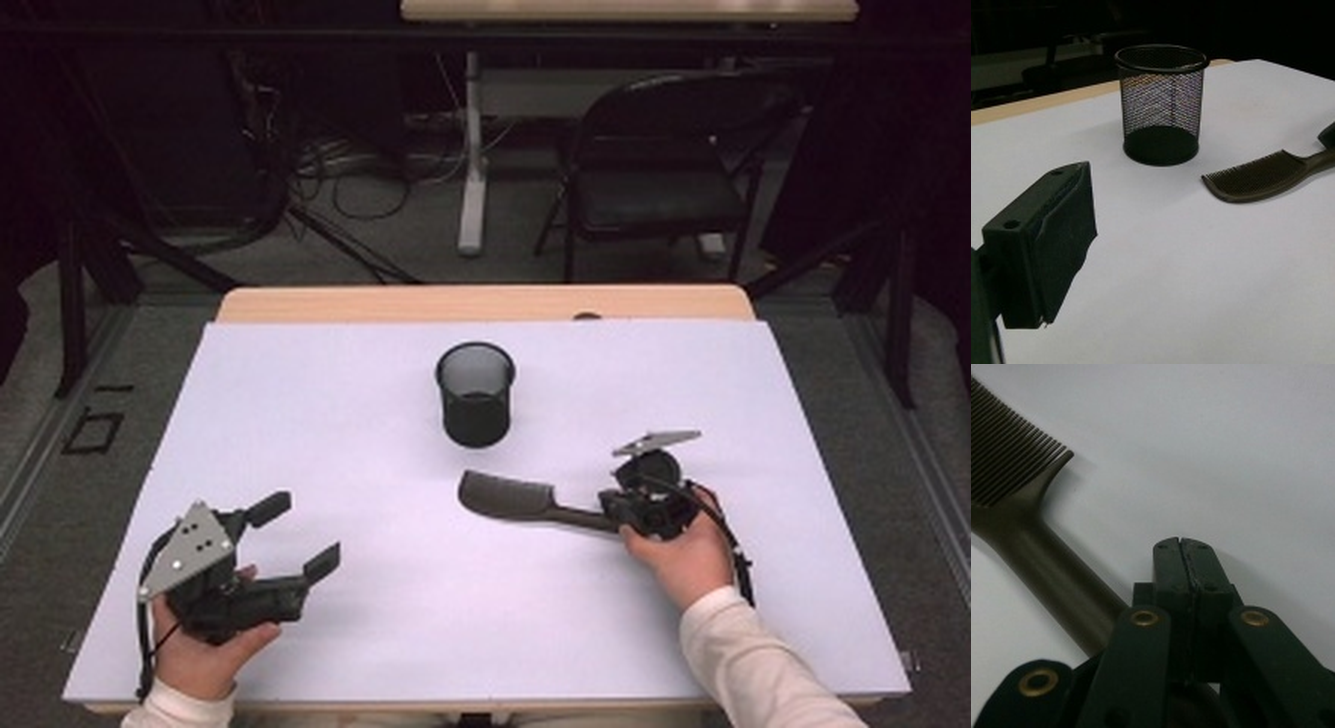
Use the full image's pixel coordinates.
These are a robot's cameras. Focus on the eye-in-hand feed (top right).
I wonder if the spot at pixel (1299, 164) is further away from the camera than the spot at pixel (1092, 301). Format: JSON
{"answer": true}
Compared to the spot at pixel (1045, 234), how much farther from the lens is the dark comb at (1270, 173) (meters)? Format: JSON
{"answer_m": 0.238}
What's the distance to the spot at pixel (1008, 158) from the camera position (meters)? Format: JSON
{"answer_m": 0.354}
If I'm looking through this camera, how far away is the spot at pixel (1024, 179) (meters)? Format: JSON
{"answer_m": 0.324}
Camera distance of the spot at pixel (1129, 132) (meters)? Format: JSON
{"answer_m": 0.337}
